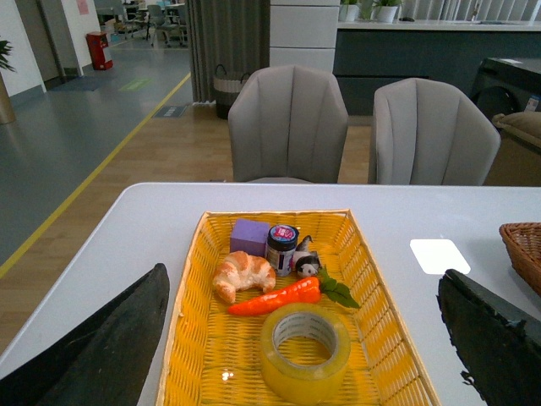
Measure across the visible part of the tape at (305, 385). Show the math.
True size ≈ 10.0 cm
Edge pixels: (261, 354), (349, 354)
Size in pixels = 349 − 261 = 88 px
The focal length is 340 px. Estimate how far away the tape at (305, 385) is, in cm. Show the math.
Distance = focal length × true size / size in pixels = 340 × 10.0 / 88 = 38.6 cm
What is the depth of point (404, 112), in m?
1.134
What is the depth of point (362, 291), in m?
0.500
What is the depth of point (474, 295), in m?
0.084
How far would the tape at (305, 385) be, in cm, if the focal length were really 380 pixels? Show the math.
Distance = focal length × true size / size in pixels = 380 × 10.0 / 88 = 43.2 cm
